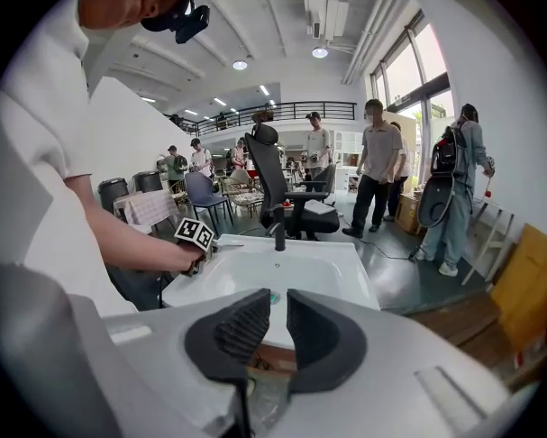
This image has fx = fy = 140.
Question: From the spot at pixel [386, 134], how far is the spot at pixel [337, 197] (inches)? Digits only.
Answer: 98.8

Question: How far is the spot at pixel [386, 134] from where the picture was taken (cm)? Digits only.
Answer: 104.6

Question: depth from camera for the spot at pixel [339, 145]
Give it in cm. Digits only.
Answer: 373.1

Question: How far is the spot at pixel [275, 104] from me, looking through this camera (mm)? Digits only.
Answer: 4998

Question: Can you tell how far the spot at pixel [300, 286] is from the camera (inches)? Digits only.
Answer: 15.0

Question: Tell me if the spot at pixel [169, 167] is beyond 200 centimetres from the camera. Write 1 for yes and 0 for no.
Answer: 1

